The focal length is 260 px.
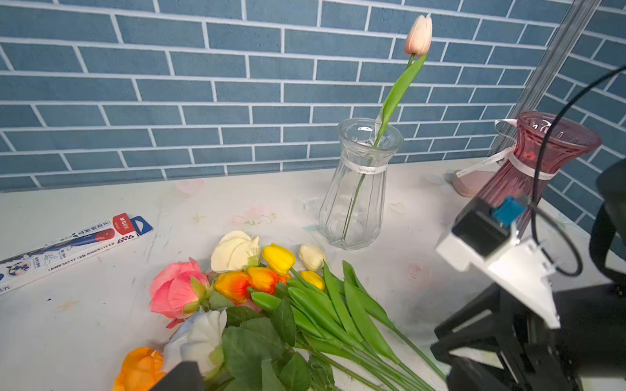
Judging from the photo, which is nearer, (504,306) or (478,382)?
(478,382)

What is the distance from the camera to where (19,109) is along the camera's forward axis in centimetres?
43.3

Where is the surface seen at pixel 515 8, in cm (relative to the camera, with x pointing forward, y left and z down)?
(55.7, -42.3, -36.4)

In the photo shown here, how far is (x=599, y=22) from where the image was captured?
547 millimetres

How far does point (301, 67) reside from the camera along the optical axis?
512 mm

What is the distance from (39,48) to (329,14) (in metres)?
0.43

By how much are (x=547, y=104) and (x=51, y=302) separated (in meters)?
1.02

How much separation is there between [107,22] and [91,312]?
37.3 cm

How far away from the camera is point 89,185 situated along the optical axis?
529mm

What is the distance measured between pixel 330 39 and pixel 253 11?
13.9 cm

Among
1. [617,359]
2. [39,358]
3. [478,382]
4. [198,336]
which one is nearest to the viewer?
[478,382]

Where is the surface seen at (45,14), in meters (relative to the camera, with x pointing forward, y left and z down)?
(0.384, 0.354, -0.225)

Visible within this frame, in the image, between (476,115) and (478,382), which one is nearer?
(478,382)

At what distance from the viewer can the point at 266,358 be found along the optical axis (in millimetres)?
259

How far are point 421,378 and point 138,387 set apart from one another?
299 millimetres

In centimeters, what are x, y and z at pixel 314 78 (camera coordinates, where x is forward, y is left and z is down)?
(53.1, -0.5, -21.2)

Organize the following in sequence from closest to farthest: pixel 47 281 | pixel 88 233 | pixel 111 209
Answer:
1. pixel 47 281
2. pixel 88 233
3. pixel 111 209

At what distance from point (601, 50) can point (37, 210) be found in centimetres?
109.9

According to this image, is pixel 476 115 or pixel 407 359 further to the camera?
pixel 476 115

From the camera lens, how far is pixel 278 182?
0.57 metres

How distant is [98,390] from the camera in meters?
0.27

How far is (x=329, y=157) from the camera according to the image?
64.7 cm

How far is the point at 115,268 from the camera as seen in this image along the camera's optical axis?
38.1cm
